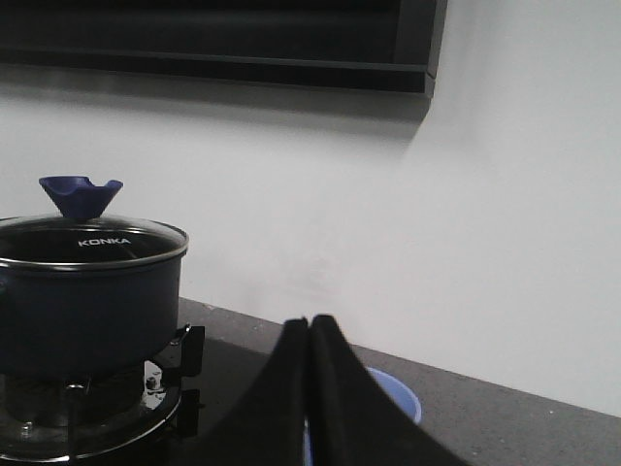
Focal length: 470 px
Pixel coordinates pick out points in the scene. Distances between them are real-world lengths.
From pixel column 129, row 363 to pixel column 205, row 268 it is 32.4 cm.
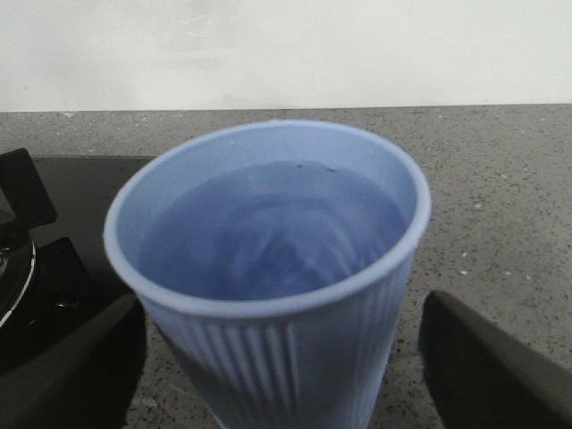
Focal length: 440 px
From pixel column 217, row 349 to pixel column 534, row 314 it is 17.6 cm.
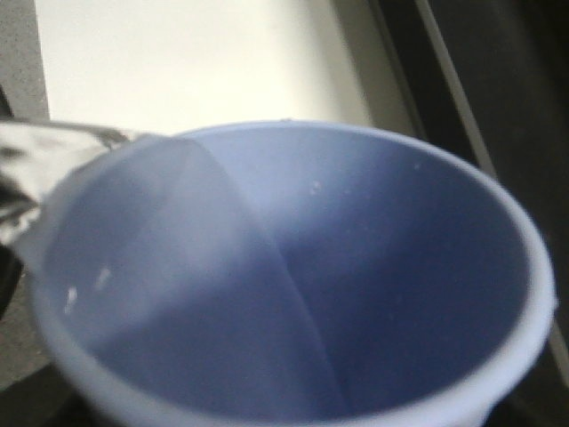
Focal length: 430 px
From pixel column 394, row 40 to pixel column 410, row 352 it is 22.4 cm.
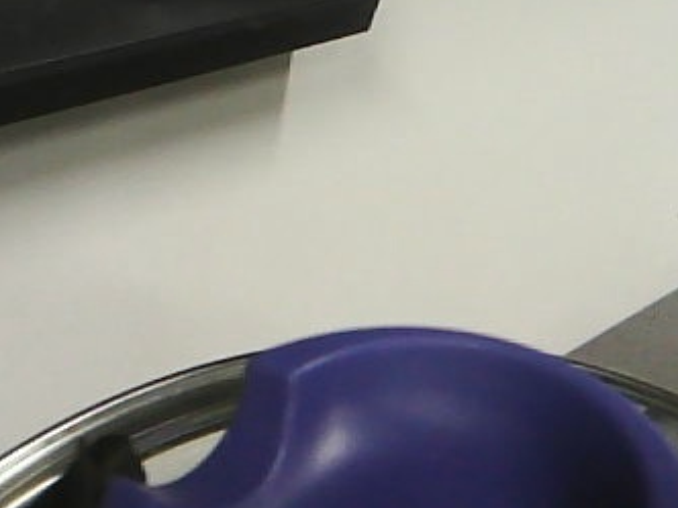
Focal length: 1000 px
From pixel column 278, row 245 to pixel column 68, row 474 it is 48.1 cm.
